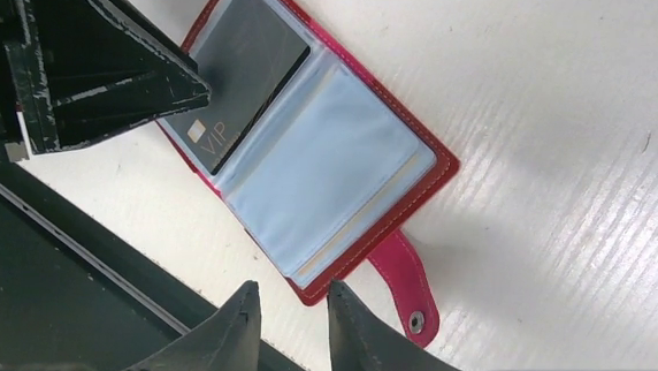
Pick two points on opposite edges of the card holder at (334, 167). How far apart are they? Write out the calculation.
Real size ≈ 9.9 cm
Edge pixels: (219, 193), (353, 58)
Size in pixels = √((353 - 219)² + (193 - 58)²) = 190 px
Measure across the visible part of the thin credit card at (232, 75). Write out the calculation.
Real size ≈ 8.5 cm
Edge pixels: (182, 139), (279, 16)
Size in pixels = √((279 - 182)² + (139 - 16)²) = 157 px
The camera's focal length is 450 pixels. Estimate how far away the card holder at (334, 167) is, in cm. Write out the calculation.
Distance from the camera = focal length · real size / size in pixels = 450 · 9.9 / 190 = 23.4 cm
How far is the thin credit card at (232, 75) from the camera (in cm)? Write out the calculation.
Distance from the camera = focal length · real size / size in pixels = 450 · 8.5 / 157 = 24.4 cm
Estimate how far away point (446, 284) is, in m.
0.206
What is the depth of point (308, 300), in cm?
23.3
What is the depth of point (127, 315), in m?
0.302
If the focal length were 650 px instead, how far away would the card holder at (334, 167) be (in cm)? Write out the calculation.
Distance from the camera = focal length · real size / size in pixels = 650 · 9.9 / 190 = 33.9 cm
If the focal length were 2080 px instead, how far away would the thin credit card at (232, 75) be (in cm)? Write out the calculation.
Distance from the camera = focal length · real size / size in pixels = 2080 · 8.5 / 157 = 112.6 cm
